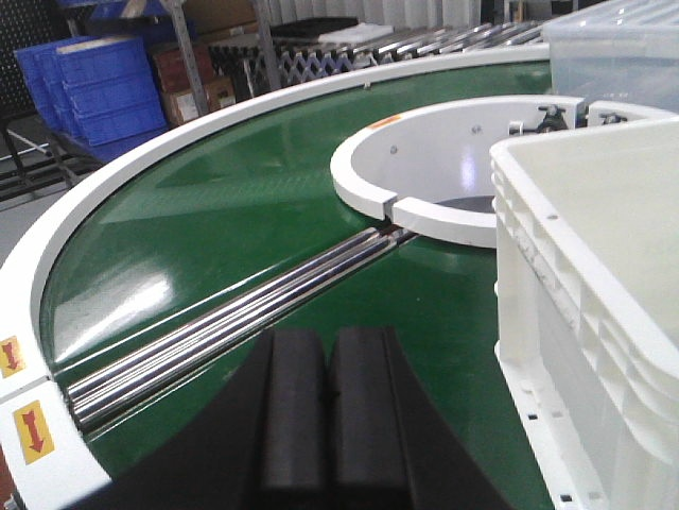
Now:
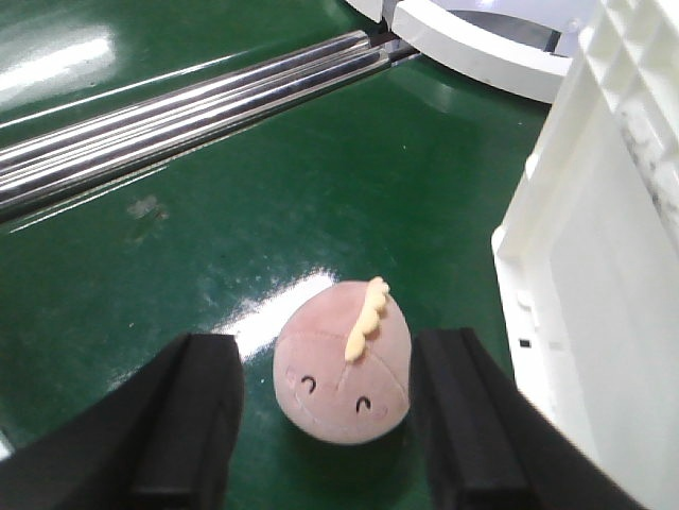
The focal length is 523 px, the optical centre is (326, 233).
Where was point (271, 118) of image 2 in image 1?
[316, 298]
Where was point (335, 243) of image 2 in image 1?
hidden
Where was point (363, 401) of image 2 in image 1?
hidden
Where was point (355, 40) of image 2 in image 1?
[369, 235]
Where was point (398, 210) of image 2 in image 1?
[421, 344]
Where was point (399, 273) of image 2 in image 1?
[430, 387]
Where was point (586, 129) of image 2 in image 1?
[516, 253]
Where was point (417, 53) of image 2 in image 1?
[416, 235]
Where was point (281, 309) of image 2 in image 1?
hidden
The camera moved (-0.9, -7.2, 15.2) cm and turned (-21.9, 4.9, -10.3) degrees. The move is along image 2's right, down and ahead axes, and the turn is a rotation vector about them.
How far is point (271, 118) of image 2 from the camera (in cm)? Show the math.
Match in image 1: (316, 298)
Lens distortion: small
With the camera's turn undone = (316, 298) rotated by (21.9, -4.9, 10.3) degrees = (277, 88)
Shift in y = 88 - 118 = -30 px
Pixels from centre = 88 - 233 = -145 px
Depth = (focal length × move down - pixels from centre × move ahead) / shift = (523 × (-7.2) - (-145) × 15.2) / (-30) = (-3765.6 - (-2204)) / (-30) = -1561.6 / (-30) = 52.1 cm
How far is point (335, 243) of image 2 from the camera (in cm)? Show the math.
Match in image 1: hidden, so can't triangulate
Depth by eye ≈ 41.4 cm
